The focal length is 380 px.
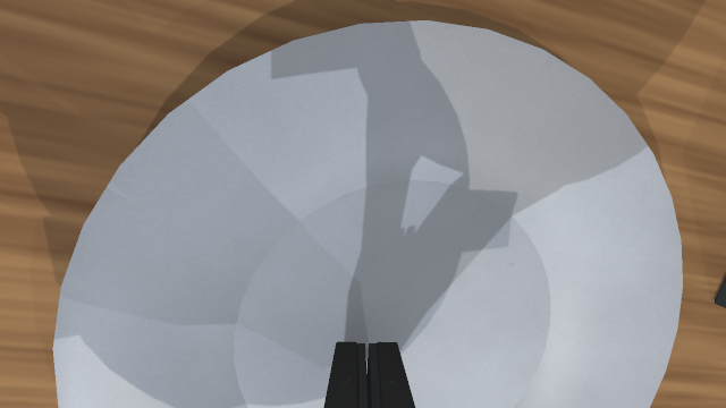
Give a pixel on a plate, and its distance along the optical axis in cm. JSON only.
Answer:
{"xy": [379, 235], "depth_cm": 10.3}

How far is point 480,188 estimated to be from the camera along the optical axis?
0.10 m

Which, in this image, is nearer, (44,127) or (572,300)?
(44,127)

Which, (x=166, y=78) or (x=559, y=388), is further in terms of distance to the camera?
(x=559, y=388)

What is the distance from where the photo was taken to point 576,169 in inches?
4.02

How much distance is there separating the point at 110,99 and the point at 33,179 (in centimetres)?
2.6

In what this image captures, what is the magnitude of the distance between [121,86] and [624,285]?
0.15 metres

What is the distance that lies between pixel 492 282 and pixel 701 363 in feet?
0.33

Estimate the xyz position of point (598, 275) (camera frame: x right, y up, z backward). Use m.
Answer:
(0.070, -0.021, -0.113)

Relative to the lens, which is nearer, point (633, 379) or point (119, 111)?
point (119, 111)

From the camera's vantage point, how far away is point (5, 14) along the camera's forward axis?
0.08m

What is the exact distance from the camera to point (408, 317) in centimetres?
11.1

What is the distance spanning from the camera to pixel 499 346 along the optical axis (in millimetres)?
119

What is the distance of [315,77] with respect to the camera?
83 mm

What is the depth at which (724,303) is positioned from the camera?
0.438 ft

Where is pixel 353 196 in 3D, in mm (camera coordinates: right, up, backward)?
(-3, 2, -99)

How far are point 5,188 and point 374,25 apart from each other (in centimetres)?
9.2

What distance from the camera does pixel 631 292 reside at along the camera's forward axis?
115 millimetres
